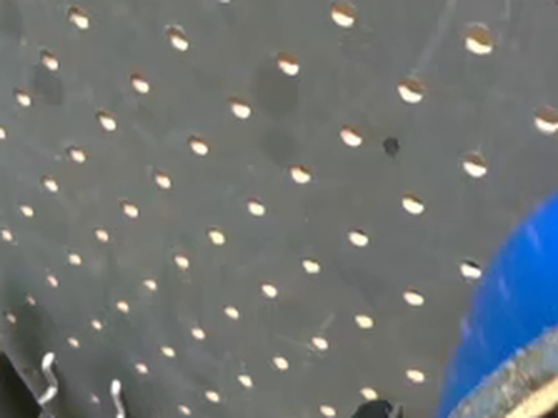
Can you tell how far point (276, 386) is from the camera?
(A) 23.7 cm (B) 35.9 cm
A
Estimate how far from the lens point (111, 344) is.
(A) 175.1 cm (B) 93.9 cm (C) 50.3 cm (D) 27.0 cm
D
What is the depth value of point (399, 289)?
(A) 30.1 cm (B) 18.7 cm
B
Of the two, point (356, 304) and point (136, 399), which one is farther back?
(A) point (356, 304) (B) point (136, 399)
B
